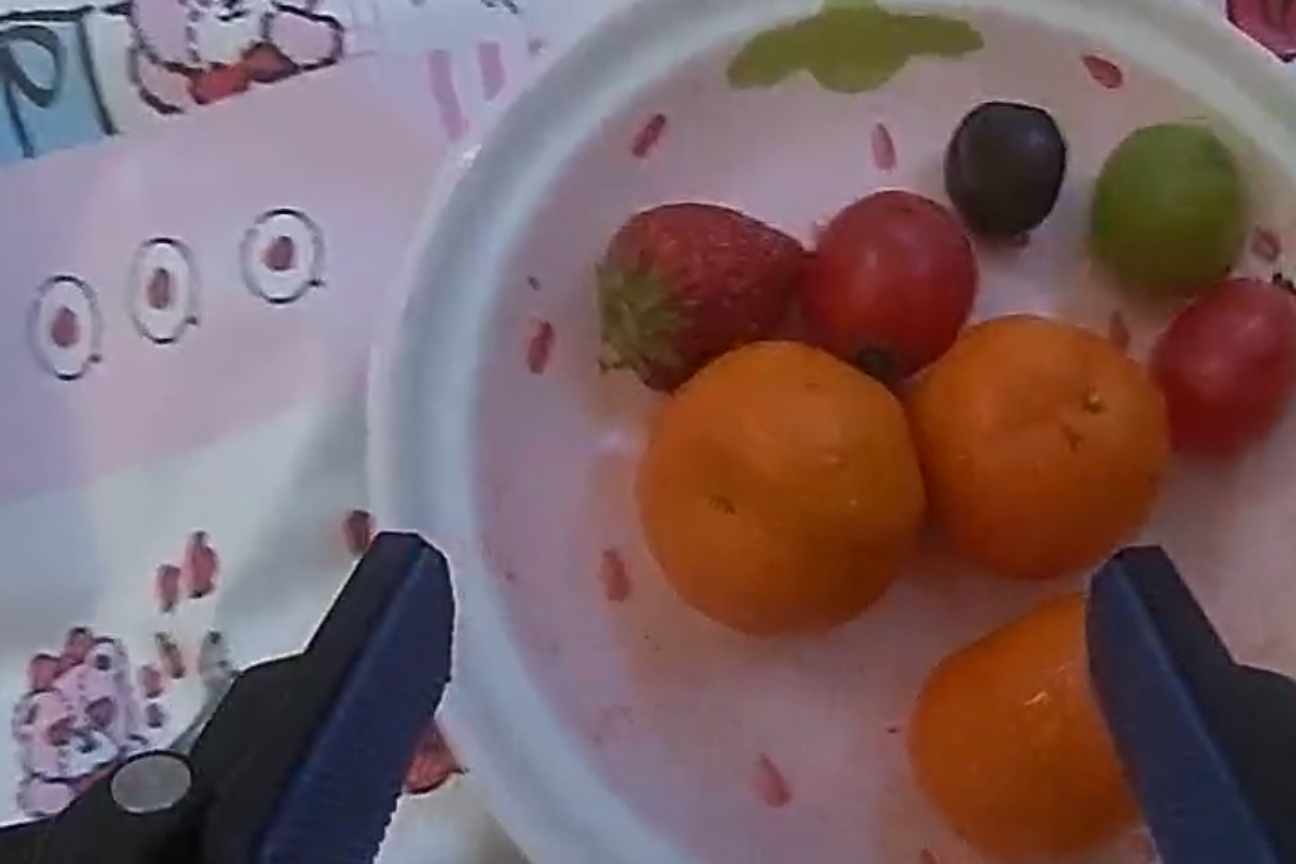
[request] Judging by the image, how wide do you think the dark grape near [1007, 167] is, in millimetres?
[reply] I'd say 23 mm.
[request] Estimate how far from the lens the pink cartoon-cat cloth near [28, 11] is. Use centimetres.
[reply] Around 18.3 cm.
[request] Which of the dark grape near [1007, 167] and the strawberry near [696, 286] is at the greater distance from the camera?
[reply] My answer is the dark grape.
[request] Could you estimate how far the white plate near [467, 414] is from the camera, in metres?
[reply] Its depth is about 0.171 m.
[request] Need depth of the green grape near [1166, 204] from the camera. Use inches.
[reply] It's about 7.8 in away.
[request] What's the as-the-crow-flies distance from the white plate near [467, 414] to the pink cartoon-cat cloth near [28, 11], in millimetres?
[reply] Straight line: 123 mm.
